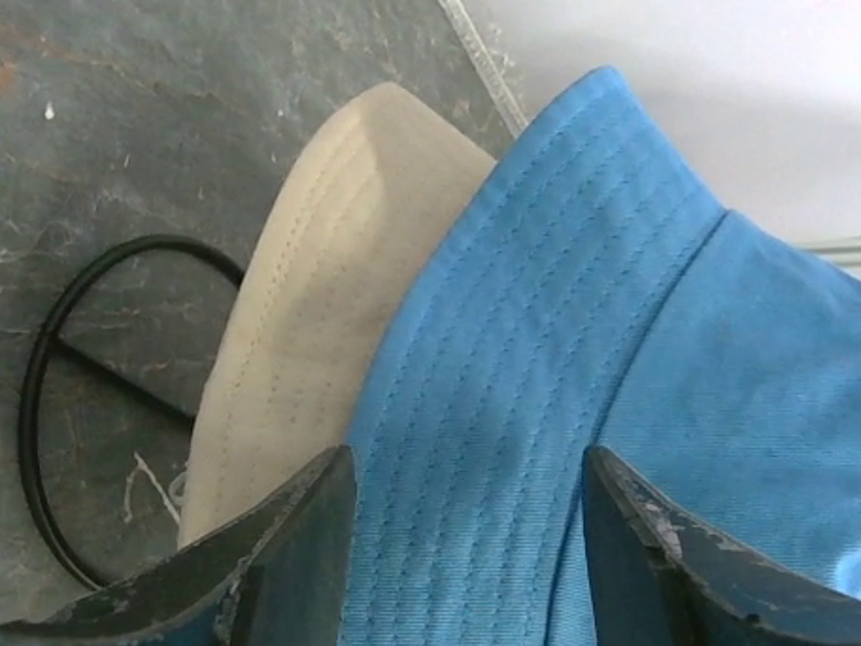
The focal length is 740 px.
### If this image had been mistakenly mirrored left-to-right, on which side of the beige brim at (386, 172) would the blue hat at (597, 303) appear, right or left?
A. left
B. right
A

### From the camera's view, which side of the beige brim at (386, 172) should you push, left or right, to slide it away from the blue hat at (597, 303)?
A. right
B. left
A

